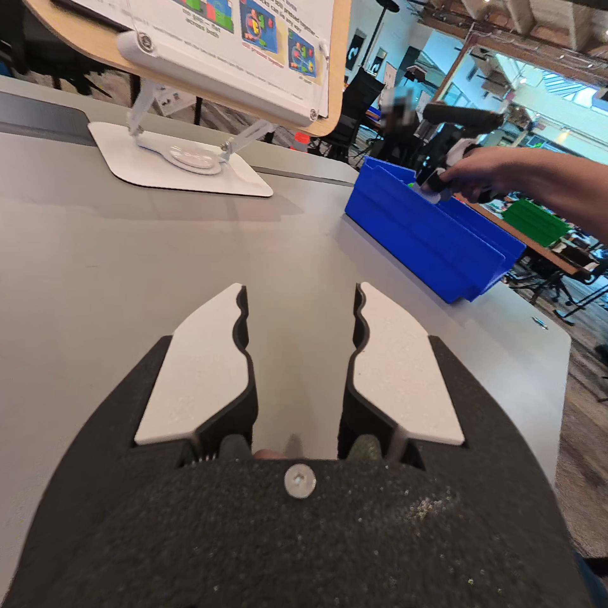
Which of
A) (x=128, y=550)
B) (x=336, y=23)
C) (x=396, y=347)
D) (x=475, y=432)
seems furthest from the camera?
(x=336, y=23)

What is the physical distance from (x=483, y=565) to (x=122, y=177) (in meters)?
0.391

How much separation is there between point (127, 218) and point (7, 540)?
243mm

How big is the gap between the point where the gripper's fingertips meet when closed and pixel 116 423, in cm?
10.0

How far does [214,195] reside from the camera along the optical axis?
0.354m

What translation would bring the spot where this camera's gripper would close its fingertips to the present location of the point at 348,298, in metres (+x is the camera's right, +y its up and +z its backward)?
(0.056, -0.002, -0.170)

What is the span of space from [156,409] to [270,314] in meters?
0.178

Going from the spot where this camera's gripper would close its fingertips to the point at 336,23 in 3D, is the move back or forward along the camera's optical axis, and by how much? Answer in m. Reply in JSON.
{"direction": "forward", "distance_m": 0.191}

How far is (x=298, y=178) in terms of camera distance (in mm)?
546

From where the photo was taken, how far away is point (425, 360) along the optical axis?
0.081 meters

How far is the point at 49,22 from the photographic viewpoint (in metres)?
0.181

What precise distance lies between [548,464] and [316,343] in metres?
0.261

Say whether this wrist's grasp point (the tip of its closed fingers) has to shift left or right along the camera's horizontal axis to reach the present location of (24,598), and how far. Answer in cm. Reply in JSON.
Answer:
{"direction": "left", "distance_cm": 4.2}

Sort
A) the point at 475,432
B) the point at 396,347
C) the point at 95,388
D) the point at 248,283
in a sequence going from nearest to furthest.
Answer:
the point at 475,432, the point at 396,347, the point at 95,388, the point at 248,283

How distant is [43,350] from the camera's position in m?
0.150

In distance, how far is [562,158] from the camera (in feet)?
1.148

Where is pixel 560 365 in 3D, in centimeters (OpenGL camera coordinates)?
(42.3, -10.2, -42.0)

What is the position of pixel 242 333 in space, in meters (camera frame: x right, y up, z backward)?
(-0.024, -0.012, -0.101)

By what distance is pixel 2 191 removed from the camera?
217mm

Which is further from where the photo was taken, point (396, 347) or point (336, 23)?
point (336, 23)

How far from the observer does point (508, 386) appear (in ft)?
1.046

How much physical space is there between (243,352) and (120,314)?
0.139 meters

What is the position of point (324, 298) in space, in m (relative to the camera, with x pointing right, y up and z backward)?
(0.023, 0.006, -0.292)

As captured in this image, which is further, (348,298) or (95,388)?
(348,298)

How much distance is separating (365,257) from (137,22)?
34.6 centimetres

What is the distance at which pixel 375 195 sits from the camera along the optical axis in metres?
0.450

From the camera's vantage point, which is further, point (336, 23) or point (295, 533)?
point (336, 23)
